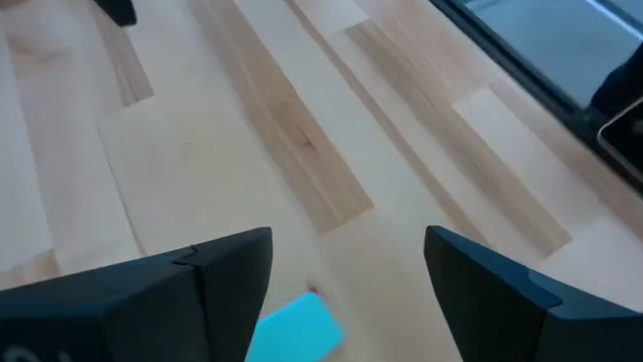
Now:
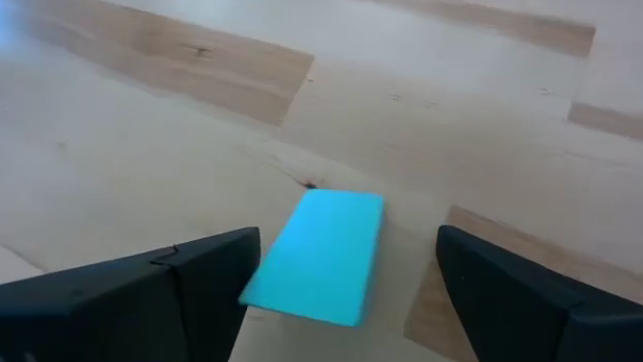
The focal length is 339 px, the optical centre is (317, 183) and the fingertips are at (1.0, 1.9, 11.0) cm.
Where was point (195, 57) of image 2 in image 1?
[301, 145]
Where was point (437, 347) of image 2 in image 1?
out of view
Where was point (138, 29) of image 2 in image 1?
[278, 95]
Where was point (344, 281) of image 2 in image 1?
out of view
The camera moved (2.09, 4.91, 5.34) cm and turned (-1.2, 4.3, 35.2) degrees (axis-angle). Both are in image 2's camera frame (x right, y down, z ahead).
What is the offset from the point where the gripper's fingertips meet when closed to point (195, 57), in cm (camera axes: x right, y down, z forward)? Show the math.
Match in image 1: (301, 145)
Lens distortion: small
Without the rotation = (301, 145) rotated by (1.2, -4.3, -35.2) degrees = (256, 162)
Shift in y = 162 - 57 = 105 px
Pixels from centre = 162 - 183 = -21 px
Depth = (focal length * move down - pixels from centre * move ahead) / shift = (339 * 4.91 - (-21) * 5.34) / 105 = (1664.49 - (-112.14)) / 105 = 1776.63 / 105 = 16.9 cm
Right of the camera = (x - centre x) * depth / focal length = (195 - 317) * 16.9 / 339 = -6.1 cm
Down from the camera = (y - centre y) * depth / focal length = (57 - 183) * 16.9 / 339 = -6.3 cm
Offset = (right, down, depth) - fingertips = (-6.1, -6.3, 16.9) - (1.0, 1.9, 11.0) = (-7.1, -8.2, 5.9) cm
Would the fingertips close on that exact spot? no
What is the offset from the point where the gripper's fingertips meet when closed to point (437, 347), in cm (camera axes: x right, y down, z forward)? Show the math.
Match in image 1: out of view, so can't triangulate
Depth by eye: about 10.3 cm
Right of the camera = (x - centre x) * depth / focal length = (437 - 317) * 10.3 / 339 = 3.6 cm
Down from the camera = (y - centre y) * depth / focal length = (347 - 183) * 10.3 / 339 = 5.0 cm
Offset = (right, down, depth) - fingertips = (3.6, 5.0, 10.3) - (1.0, 1.9, 11.0) = (2.6, 3.1, -0.7) cm
Would the fingertips close on that exact spot? no
